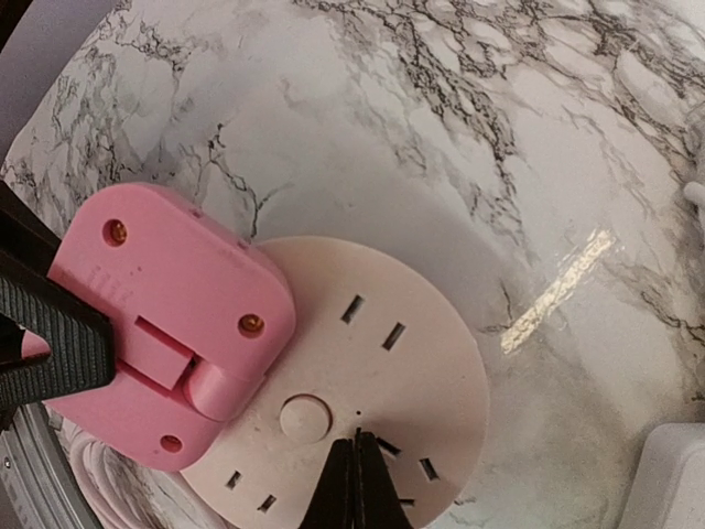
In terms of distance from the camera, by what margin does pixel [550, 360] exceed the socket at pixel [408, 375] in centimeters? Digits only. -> 2.1
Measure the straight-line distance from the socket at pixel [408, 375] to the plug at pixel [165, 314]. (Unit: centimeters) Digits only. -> 6.0
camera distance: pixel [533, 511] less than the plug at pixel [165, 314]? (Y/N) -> N.
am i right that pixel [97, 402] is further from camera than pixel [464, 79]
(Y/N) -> N.
